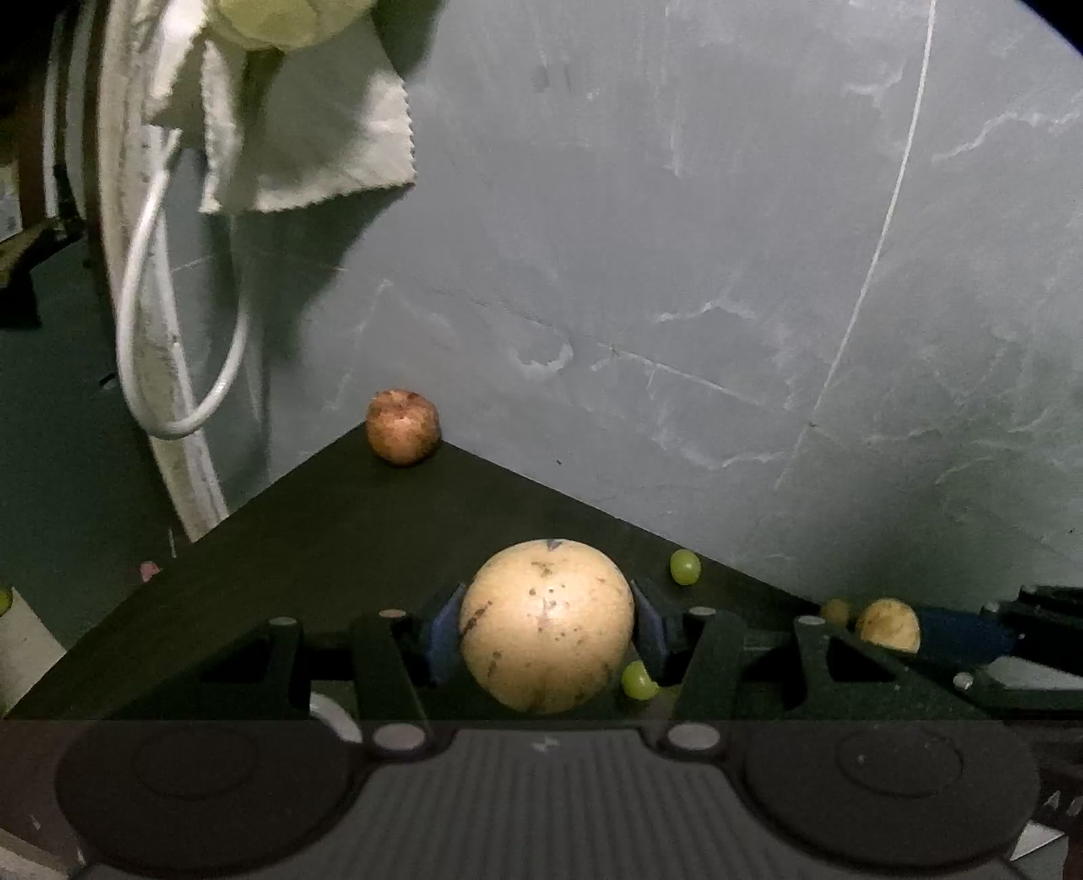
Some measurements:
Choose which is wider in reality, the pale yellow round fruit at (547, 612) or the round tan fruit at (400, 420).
round tan fruit
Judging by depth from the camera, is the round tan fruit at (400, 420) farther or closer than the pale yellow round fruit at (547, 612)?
farther
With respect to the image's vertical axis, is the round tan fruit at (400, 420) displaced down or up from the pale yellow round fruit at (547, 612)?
up
